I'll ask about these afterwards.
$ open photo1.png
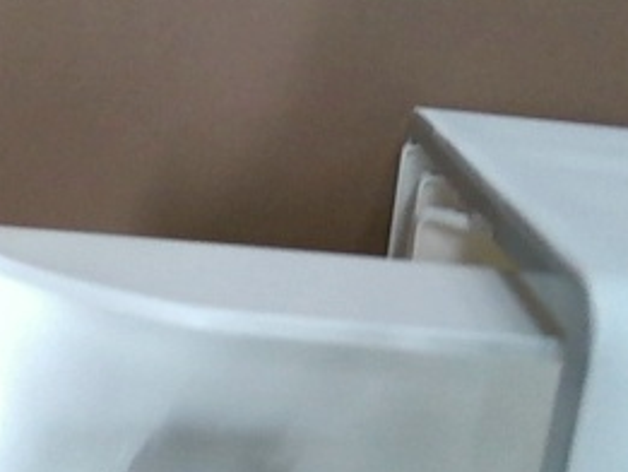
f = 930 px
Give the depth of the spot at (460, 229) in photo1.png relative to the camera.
Approx. 286 millimeters
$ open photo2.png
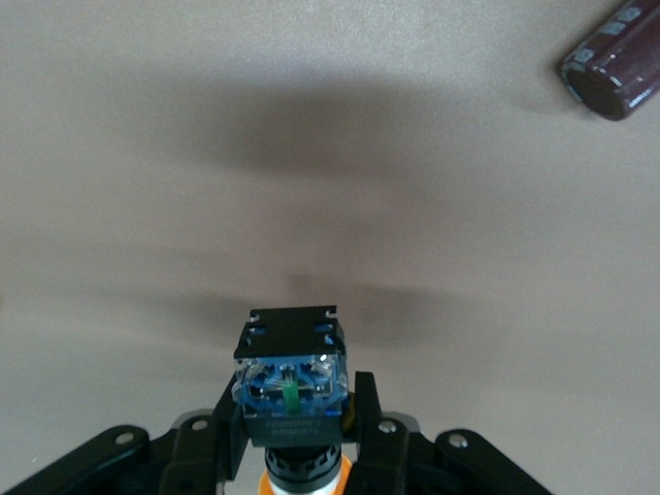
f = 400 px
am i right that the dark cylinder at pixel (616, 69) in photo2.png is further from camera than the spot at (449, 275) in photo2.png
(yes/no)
No
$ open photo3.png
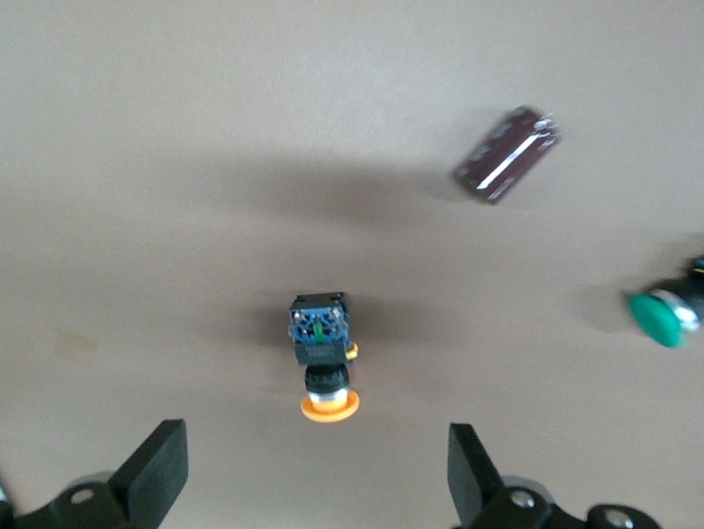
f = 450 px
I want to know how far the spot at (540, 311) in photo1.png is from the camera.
Approx. 202 millimeters
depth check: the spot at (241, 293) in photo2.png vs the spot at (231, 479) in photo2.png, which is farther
The spot at (241, 293) in photo2.png
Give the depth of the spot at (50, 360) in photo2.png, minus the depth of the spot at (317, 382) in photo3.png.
-70 millimeters
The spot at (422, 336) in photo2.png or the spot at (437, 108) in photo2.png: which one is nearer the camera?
The spot at (437, 108) in photo2.png
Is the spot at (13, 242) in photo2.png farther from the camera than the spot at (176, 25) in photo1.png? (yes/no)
No
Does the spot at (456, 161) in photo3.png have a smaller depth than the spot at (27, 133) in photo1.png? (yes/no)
Yes
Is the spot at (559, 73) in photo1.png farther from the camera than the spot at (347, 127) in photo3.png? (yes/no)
Yes
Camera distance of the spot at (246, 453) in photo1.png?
Approx. 258 millimeters
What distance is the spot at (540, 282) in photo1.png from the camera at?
Approx. 204 millimeters
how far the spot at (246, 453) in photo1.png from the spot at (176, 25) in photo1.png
Approx. 240 millimeters
